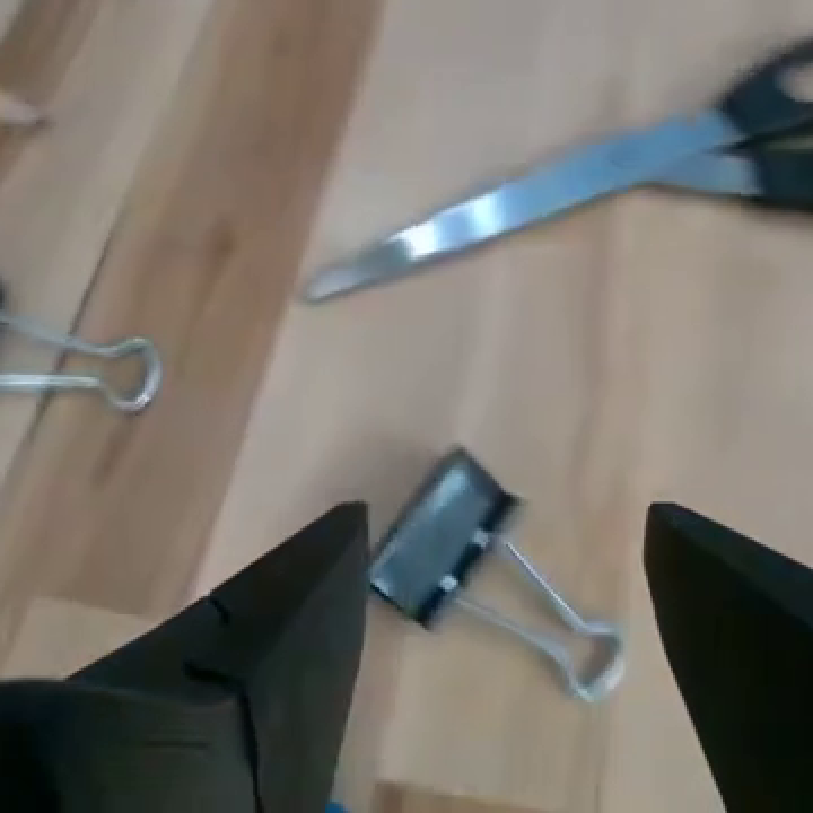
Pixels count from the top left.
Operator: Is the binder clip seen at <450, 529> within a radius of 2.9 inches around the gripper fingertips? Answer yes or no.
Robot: yes
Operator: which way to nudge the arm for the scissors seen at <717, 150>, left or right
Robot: right
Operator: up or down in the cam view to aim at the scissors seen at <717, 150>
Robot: up
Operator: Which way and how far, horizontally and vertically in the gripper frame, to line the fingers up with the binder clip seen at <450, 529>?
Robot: left by 0.4 inches, down by 0.8 inches
